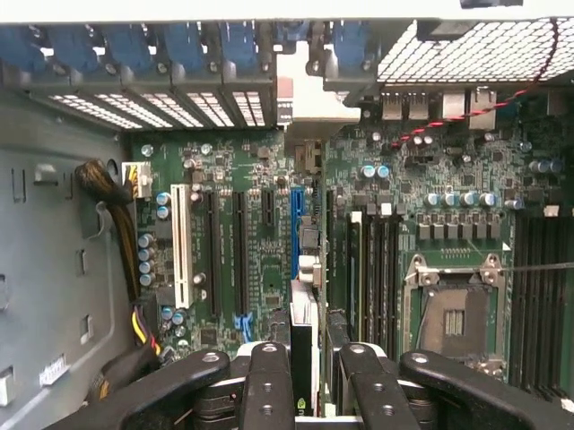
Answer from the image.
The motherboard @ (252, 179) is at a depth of 25.2 centimeters.
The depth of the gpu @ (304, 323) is 13.2 centimeters.
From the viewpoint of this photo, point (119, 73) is 13.9 centimeters away.
